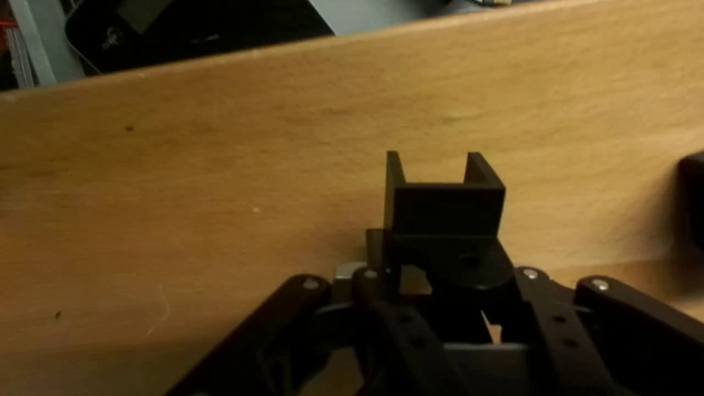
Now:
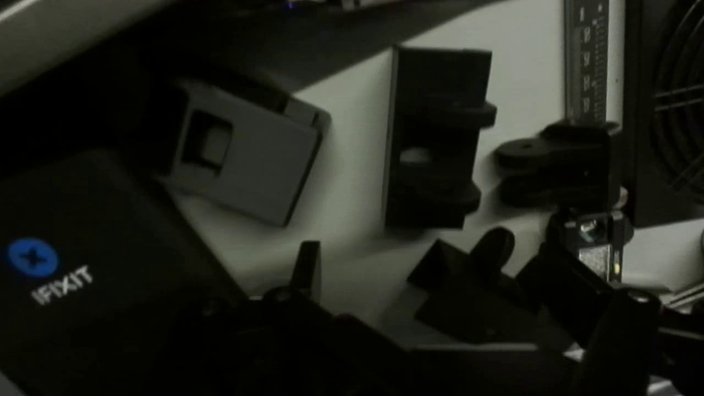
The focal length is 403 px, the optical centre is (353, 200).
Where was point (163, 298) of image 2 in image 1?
out of view
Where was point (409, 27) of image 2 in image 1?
out of view
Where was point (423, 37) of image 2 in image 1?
out of view
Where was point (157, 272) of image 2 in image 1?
out of view
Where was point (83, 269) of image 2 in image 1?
out of view
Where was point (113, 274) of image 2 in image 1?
out of view
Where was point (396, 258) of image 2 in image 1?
out of view
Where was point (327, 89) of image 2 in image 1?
out of view
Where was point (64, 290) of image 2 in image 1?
out of view
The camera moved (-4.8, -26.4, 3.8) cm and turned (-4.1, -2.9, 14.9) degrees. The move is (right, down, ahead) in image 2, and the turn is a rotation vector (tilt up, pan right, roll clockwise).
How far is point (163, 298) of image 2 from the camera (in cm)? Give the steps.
In image 1: out of view, so can't triangulate
Depth by eye ≈ 20.6 cm
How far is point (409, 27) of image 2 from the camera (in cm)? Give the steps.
In image 1: out of view, so can't triangulate
Depth by eye ≈ 17.5 cm
